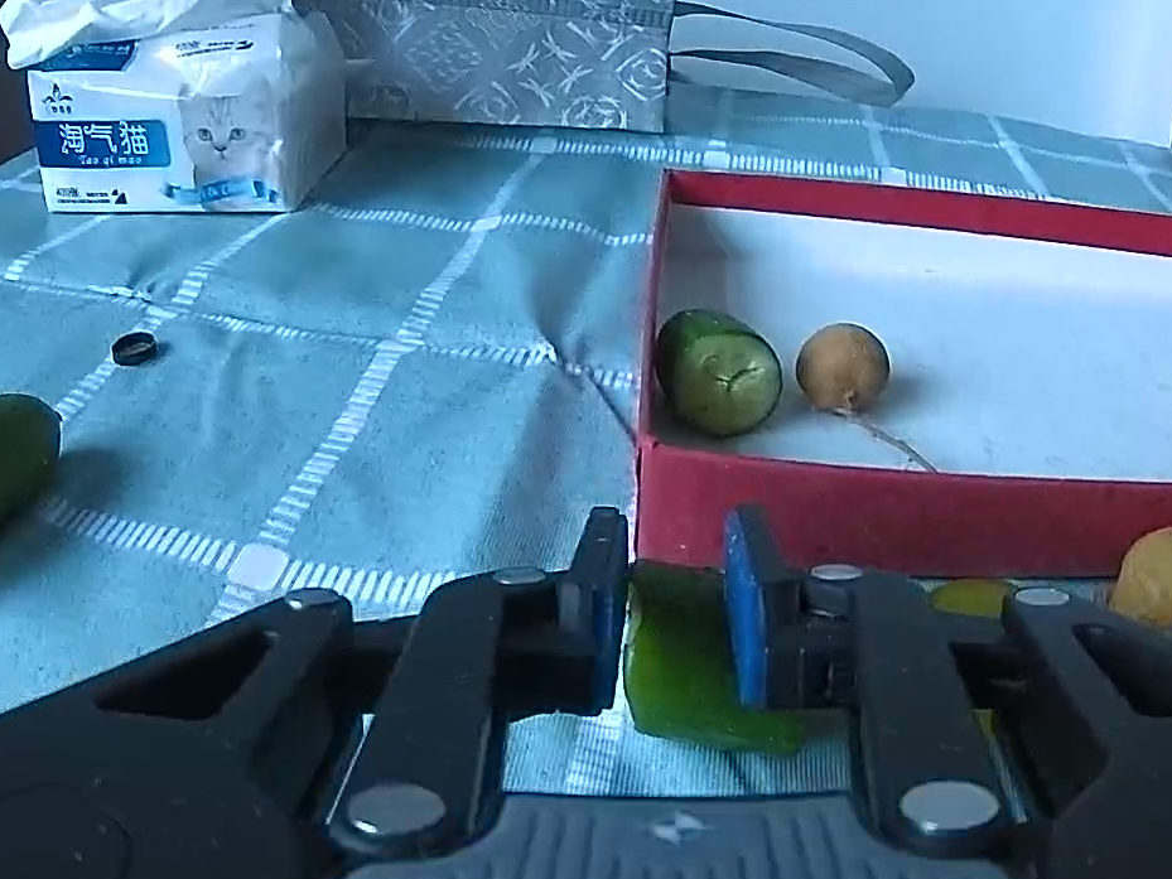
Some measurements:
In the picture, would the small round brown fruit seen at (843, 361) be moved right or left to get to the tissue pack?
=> left
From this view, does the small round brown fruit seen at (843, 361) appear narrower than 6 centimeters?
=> yep
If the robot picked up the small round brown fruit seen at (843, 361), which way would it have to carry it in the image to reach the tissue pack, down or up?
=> up
